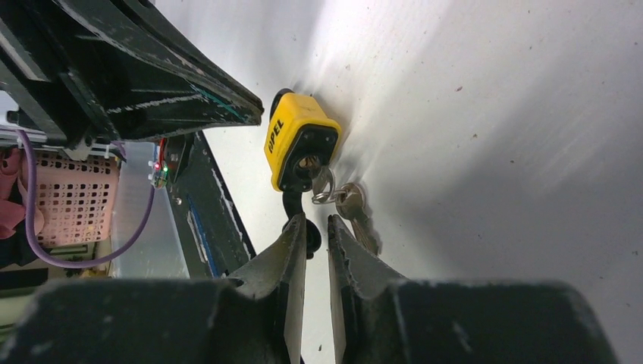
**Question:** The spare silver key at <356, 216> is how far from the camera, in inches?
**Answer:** The camera is 6.5 inches from the spare silver key at <356, 216>.

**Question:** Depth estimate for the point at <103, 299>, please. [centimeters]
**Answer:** Looks like 3.3 centimeters.

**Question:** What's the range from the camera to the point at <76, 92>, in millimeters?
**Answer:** Around 154 millimeters.

